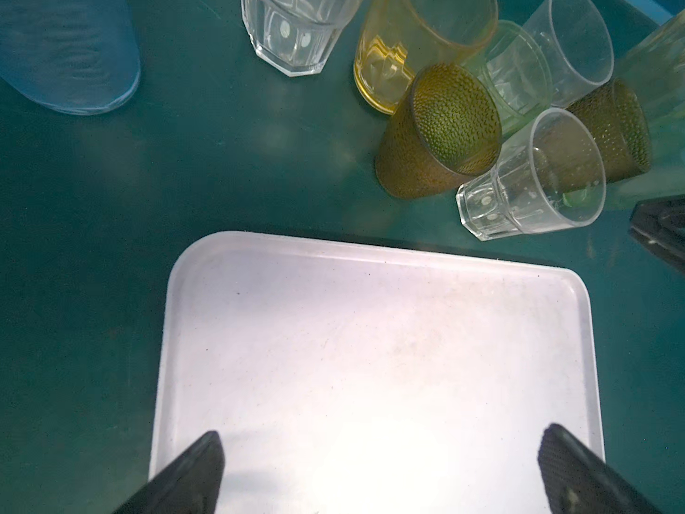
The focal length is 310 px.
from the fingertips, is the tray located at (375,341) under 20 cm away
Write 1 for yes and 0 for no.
1

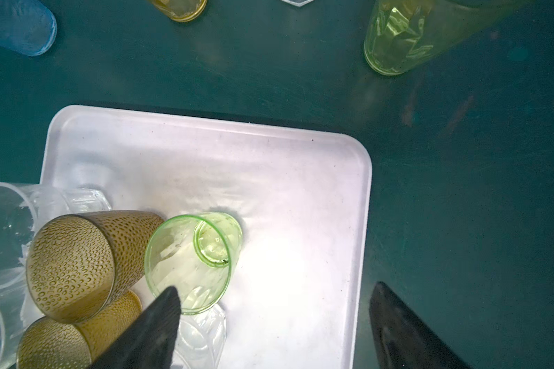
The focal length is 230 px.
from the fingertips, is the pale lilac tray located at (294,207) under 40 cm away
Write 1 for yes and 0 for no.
1

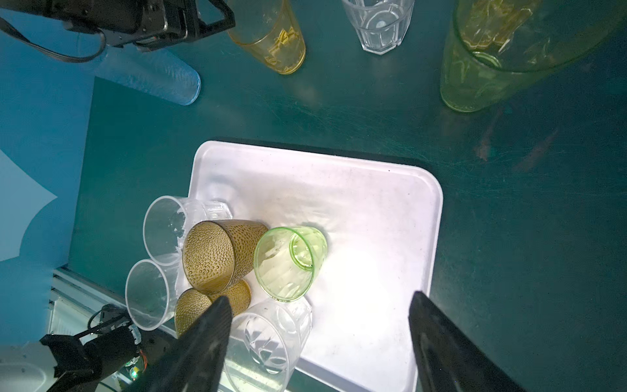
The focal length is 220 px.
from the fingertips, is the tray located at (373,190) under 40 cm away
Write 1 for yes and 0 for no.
1

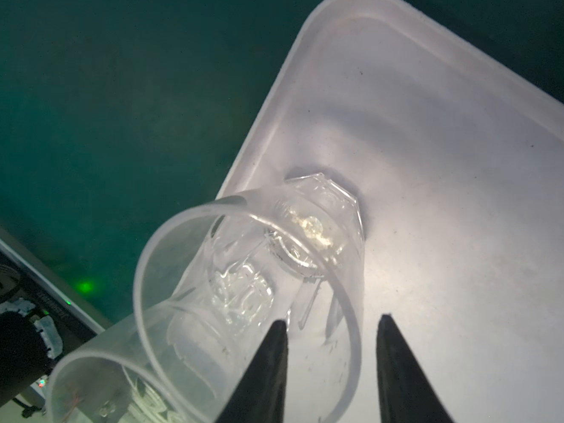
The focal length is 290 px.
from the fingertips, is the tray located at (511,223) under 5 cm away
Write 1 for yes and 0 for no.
0

